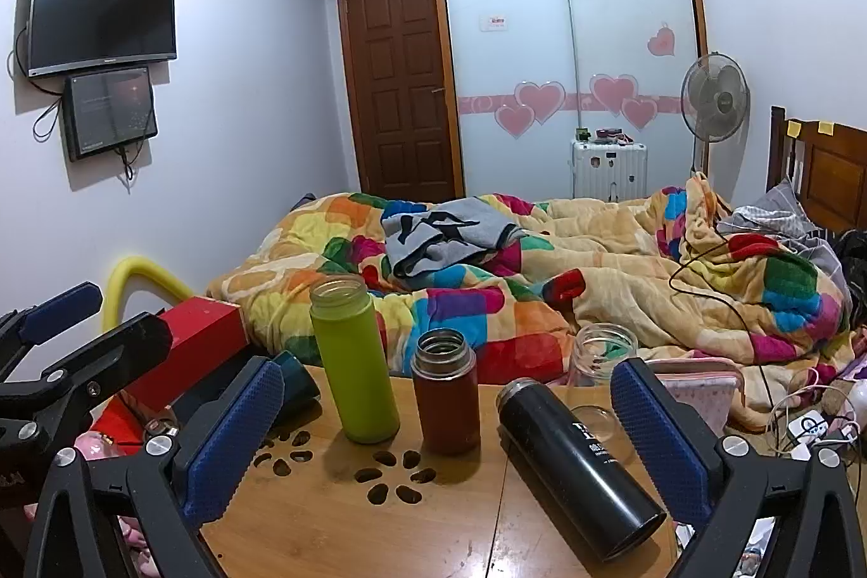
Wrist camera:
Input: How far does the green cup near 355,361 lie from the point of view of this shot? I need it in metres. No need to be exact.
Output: It's 0.35m away.
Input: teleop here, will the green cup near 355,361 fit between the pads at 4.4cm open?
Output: Nope
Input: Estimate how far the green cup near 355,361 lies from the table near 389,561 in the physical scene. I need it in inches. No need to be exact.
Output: That's roughly 7in.
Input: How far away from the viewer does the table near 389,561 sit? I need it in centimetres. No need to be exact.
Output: Roughly 25cm.
